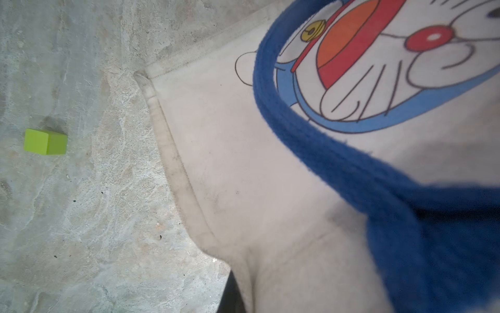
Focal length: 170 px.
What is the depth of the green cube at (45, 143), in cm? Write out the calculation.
Actual size ~ 3.3 cm
Edge pixels: (44, 155), (47, 130)
Size in pixels = sqrt((47 - 44)**2 + (155 - 130)**2) = 25 px
Depth = focal length * actual size / size in pixels = 170 * 3.3 / 25 = 22.4 cm
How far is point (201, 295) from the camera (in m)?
0.310
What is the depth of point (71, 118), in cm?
26.6
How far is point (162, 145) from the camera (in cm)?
27.4
